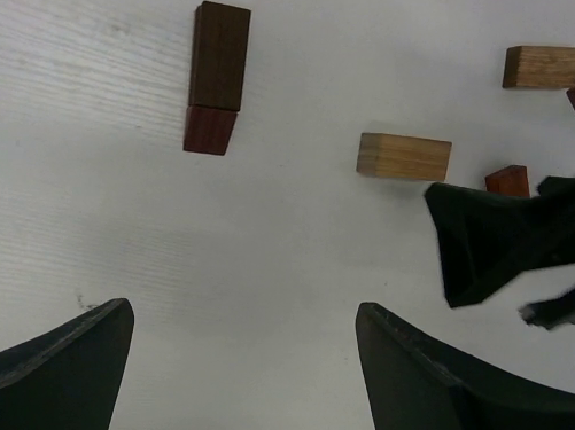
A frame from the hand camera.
The gripper backs away from the dark brown block at (223, 24) by moving to the right.
Toward the dark brown block at (223, 24), the reddish-brown cube at (509, 181) must move in the image in this vertical direction: up.
Best lateral move for the gripper to clear the reddish-brown cube at (509, 181): left.
